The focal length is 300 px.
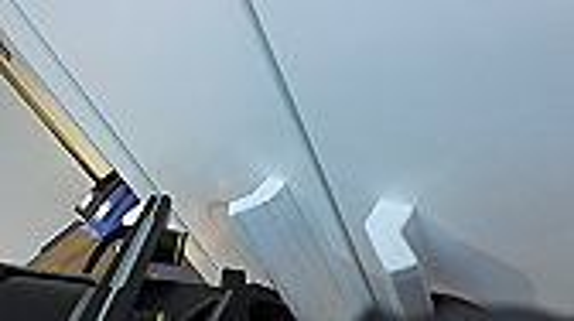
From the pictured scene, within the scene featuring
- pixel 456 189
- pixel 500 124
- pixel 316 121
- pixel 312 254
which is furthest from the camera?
pixel 312 254

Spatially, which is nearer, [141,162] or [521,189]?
[521,189]

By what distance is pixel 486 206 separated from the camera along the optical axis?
96 mm

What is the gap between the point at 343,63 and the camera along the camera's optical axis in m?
0.097

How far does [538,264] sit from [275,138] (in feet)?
0.362

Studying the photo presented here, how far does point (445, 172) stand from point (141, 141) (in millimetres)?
275

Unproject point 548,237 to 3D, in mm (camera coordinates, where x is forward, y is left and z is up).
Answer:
(88, -80, -22)

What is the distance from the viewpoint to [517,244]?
0.096 meters

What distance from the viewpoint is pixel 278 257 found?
0.172 meters

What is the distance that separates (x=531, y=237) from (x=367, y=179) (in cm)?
5.5

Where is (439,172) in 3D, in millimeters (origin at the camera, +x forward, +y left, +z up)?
(99, -53, -3)

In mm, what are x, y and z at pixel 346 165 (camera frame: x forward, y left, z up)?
(127, -29, -1)

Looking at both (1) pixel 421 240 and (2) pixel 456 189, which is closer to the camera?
(2) pixel 456 189

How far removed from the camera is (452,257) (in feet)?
0.391

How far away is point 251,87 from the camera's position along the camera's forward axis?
136 millimetres

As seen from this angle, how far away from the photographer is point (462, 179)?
95mm

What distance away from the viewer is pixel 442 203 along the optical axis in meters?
0.106

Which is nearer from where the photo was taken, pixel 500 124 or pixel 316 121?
pixel 500 124

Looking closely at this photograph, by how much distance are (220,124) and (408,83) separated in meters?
0.114

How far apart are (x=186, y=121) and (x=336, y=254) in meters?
0.130

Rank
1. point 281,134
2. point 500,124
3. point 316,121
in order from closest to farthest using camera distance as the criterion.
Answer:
1. point 500,124
2. point 316,121
3. point 281,134

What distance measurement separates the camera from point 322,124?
0.121 m

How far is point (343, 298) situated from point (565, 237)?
0.459ft
